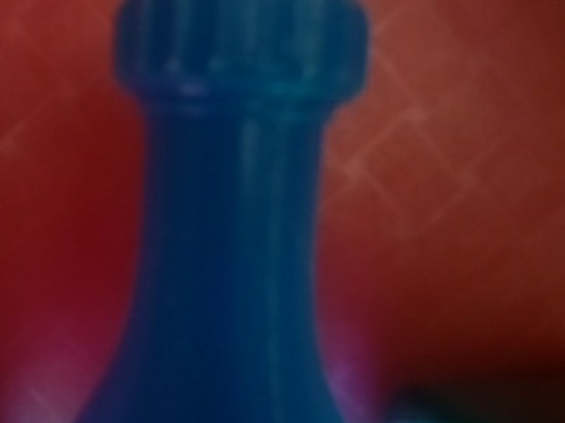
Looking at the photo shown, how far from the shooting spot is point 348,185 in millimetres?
76

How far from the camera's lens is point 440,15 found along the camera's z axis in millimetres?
75

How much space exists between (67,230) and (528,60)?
0.06 meters

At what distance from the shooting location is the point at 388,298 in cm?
7.8

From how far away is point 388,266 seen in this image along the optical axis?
0.08m

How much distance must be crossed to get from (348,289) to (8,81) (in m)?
0.05

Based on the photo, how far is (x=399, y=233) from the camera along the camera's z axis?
78 millimetres

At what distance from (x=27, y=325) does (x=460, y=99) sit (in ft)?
0.20

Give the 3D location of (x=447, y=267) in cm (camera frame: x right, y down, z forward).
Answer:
(2.1, 0.7, 7.9)

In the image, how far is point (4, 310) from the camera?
70 millimetres

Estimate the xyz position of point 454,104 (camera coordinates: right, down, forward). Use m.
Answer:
(0.021, -0.013, 0.077)

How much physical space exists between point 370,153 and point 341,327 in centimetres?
2.2

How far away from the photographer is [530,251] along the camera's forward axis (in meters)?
0.08

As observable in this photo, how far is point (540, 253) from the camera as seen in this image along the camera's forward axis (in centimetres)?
8.1

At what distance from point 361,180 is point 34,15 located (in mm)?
44

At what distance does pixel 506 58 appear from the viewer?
7.7 cm

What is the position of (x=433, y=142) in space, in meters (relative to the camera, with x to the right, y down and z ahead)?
(0.019, -0.009, 0.077)

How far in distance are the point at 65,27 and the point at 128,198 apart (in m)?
0.02
